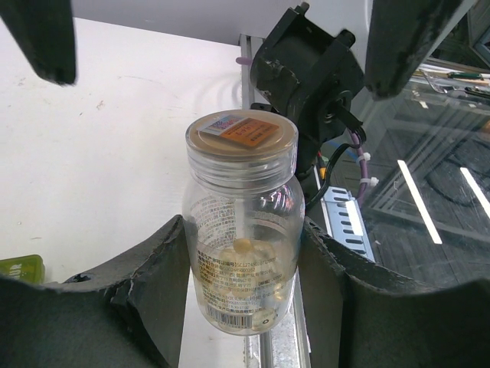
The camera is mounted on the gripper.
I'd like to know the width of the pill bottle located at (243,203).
46 millimeters wide.
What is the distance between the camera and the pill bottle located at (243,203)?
Roughly 102 millimeters.
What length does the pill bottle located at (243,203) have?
Estimated 98 millimeters.
